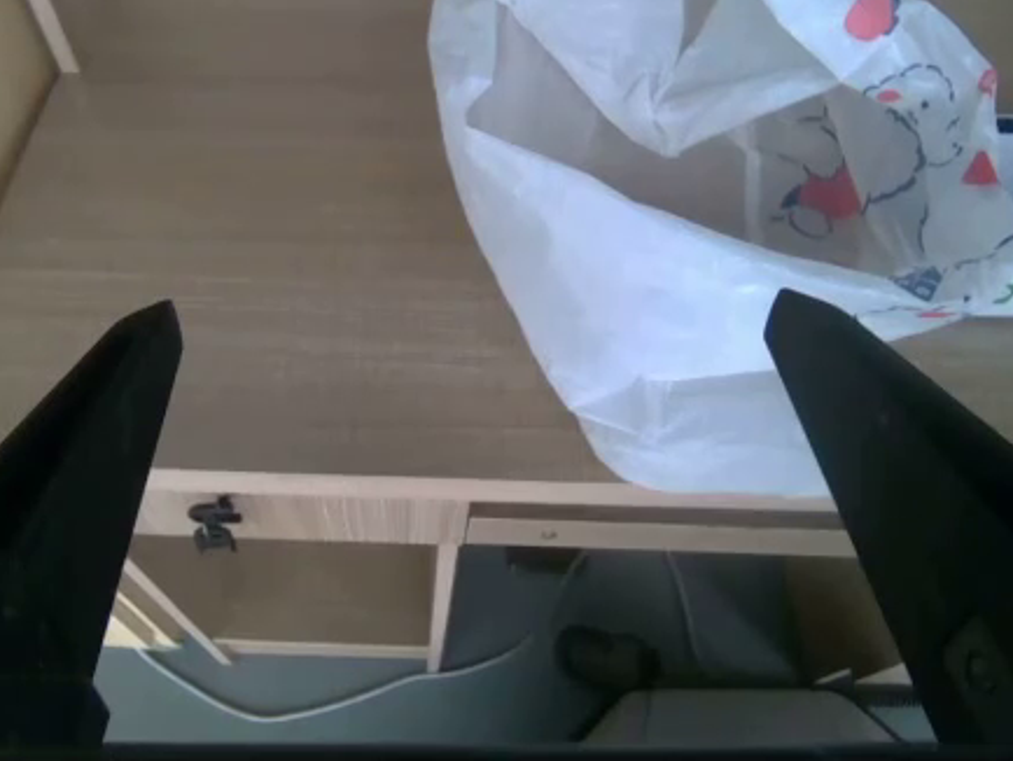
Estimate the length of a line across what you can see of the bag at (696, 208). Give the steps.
Real size: about 25.3 cm
Endpoints: (479, 244), (993, 161)
Size in the image = sqrt((993 - 479)^2 + (244 - 161)^2) = 521 px
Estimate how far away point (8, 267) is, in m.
0.486
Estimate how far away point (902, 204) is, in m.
0.413
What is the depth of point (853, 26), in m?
0.396
